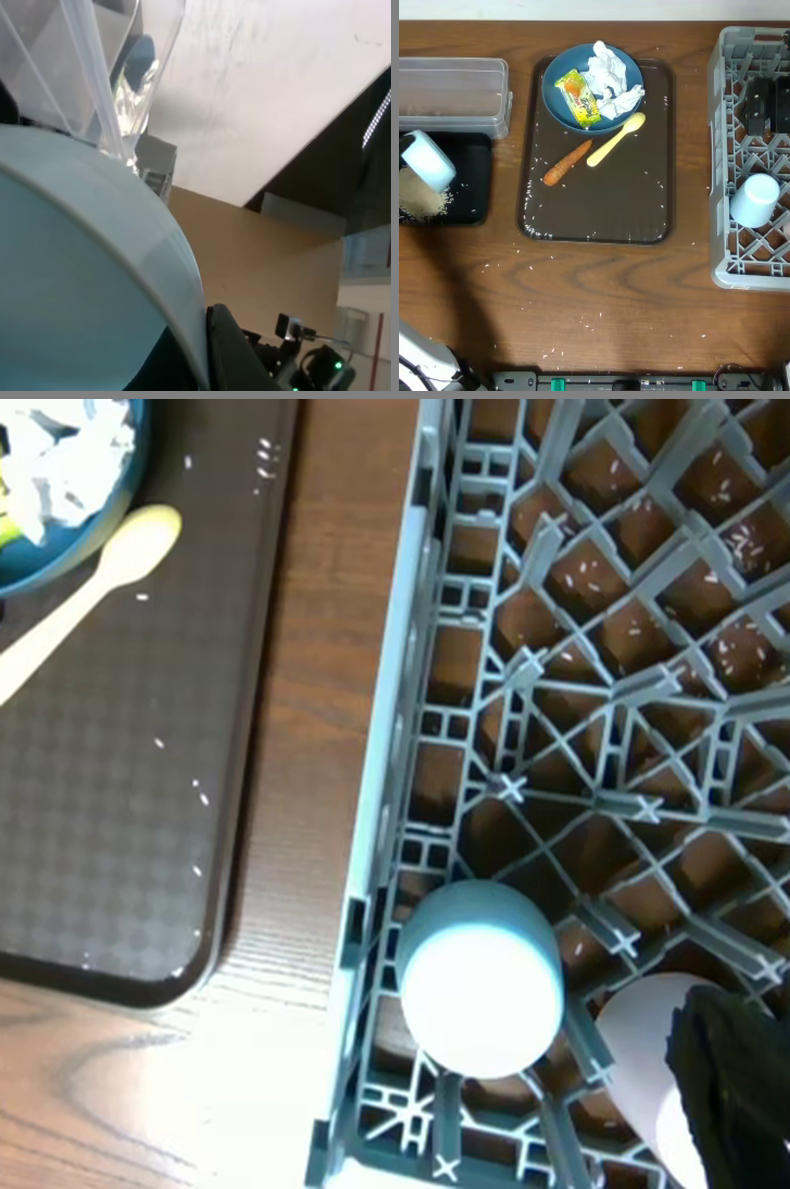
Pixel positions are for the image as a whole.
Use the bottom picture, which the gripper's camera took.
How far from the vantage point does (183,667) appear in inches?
15.40

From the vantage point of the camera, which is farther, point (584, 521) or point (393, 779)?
point (584, 521)

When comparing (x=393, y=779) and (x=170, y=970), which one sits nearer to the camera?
(x=393, y=779)

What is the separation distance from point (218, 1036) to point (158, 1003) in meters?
0.039

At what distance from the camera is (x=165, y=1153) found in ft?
1.322

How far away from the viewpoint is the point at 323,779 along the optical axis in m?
0.391

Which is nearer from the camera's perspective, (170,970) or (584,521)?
(584,521)

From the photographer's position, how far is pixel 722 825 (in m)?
0.359

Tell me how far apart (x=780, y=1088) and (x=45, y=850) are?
1.339 ft

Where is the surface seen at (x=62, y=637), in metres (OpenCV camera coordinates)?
(-0.192, -0.091, 0.391)

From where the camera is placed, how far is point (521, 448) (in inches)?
14.28

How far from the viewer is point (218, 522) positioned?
38.7 cm

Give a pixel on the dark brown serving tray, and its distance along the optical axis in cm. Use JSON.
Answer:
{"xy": [60, 775], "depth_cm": 39.9}

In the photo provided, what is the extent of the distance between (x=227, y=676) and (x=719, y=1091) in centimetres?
34.7

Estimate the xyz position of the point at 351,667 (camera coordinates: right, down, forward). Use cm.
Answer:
(-2.4, -6.9, 38.8)

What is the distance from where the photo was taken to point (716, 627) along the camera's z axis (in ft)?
1.181

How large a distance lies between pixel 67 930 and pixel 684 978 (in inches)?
13.15

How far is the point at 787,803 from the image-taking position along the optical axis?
0.363 m
